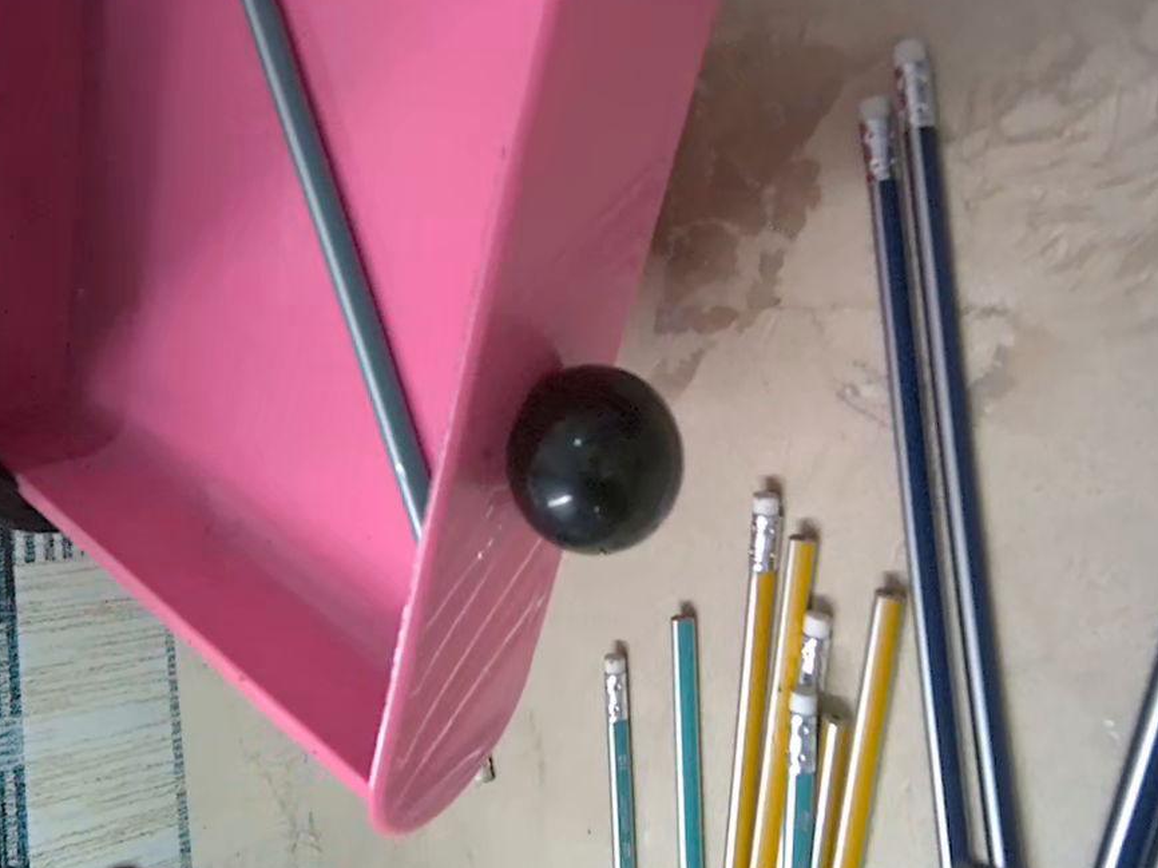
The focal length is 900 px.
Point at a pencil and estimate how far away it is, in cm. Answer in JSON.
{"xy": [766, 503], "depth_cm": 25.1}
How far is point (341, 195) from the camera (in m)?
0.21
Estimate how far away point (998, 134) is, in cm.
20.2
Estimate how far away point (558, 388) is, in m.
0.15
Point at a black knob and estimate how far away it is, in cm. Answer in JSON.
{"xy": [597, 442], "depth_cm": 14.9}
